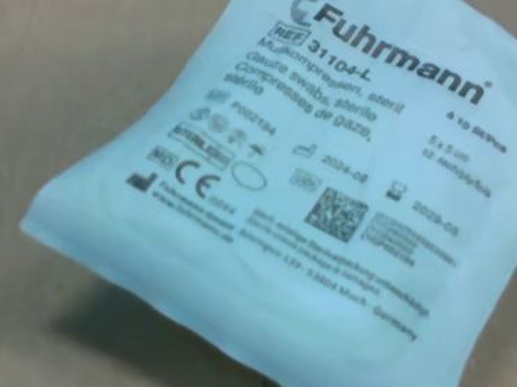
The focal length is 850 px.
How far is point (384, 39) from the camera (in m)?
0.165
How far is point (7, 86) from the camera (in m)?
0.193
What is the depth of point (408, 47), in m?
0.164
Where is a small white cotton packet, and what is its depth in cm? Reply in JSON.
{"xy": [304, 196], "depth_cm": 14.4}
